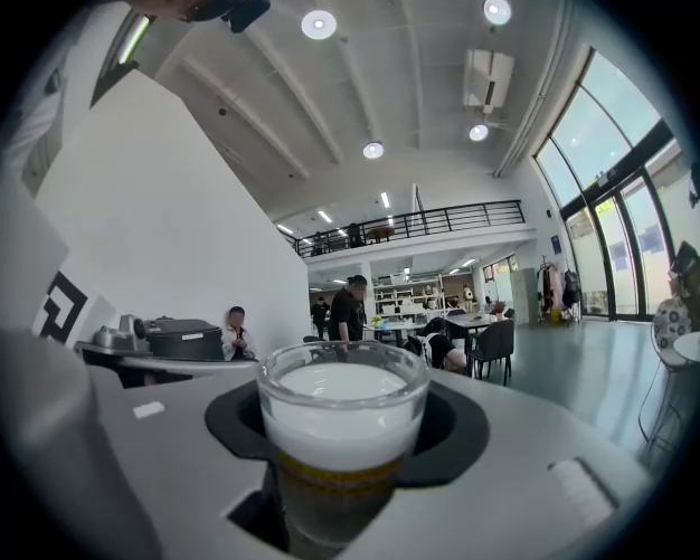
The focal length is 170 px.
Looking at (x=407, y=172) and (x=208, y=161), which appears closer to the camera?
(x=208, y=161)

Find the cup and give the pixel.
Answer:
(341, 433)

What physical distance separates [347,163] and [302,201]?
1.953 metres

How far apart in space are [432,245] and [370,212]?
148.17 inches

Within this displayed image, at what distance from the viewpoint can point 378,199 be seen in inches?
238.19

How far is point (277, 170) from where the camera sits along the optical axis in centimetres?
470.8

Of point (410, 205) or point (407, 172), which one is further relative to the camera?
point (410, 205)

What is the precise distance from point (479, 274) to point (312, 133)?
780.4cm

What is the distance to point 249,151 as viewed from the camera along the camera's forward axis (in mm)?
3816

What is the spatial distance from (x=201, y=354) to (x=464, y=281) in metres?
8.312

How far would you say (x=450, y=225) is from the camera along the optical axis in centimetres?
403.5

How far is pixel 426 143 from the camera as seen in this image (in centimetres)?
386.1

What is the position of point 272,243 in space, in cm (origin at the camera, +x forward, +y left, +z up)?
(244.5, 120.0, 57.3)

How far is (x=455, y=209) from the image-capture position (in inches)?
161.83

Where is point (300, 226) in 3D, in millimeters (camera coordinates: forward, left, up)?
(7355, 2269, 2457)

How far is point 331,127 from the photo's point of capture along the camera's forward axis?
3.608 metres

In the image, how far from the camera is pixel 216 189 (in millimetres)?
1520

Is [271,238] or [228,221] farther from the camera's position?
[271,238]
